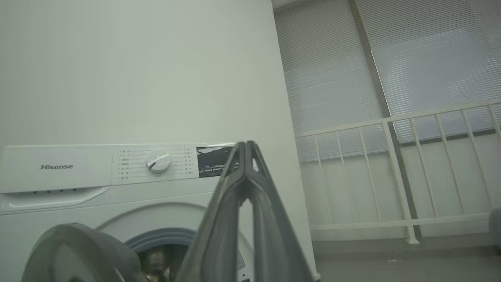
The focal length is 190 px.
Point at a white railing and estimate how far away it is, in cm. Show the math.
Pixel: (409, 221)
Edge pixels: (397, 116), (416, 225)
Apparent size = √((416 − 397)² + (225 − 116)²) = 111 px
Real size ≈ 88.0 cm
Distance = focal length × real size / apparent size = 190 × 88.0 / 111 = 150.6 cm
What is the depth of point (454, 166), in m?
1.383
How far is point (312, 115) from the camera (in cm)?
181.8
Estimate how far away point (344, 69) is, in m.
1.720
